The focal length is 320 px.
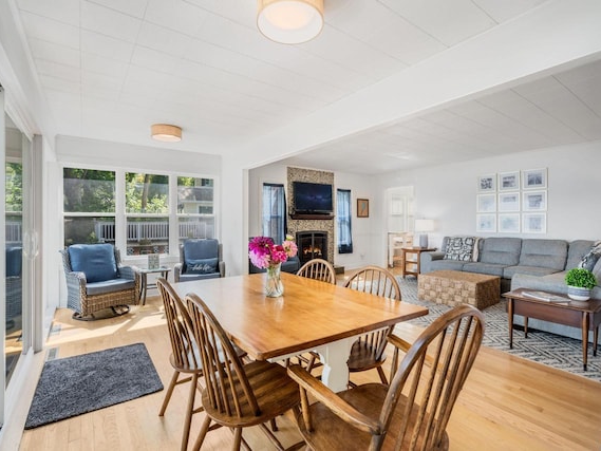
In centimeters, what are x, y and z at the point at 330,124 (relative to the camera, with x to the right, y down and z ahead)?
(30, -104, 327)

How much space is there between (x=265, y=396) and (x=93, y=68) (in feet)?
8.93

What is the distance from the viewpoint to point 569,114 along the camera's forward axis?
142 inches

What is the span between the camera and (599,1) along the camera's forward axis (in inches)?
62.8

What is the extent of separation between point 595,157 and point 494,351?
3.90 meters

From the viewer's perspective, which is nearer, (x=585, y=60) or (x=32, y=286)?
(x=585, y=60)

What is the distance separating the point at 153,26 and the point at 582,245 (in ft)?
19.9

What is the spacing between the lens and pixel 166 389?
232cm

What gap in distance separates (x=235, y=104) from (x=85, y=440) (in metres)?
2.91

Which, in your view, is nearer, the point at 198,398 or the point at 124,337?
the point at 198,398

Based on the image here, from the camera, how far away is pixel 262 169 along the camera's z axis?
20.5 feet

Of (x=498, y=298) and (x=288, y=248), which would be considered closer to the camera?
(x=288, y=248)

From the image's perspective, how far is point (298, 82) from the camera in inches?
109

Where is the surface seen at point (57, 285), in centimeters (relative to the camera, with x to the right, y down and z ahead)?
(-337, 83, 442)

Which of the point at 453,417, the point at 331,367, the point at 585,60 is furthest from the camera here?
the point at 453,417

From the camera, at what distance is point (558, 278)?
3438mm

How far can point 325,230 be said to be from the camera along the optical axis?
7.21 meters

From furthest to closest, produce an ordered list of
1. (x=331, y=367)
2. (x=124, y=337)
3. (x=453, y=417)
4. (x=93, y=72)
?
(x=124, y=337) → (x=93, y=72) → (x=453, y=417) → (x=331, y=367)

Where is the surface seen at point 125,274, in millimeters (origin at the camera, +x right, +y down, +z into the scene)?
(-2294, 635, 4172)

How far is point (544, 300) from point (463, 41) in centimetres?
230

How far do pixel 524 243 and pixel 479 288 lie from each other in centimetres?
194

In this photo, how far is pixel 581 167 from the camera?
500 cm

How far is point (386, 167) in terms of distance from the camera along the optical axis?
7.04m
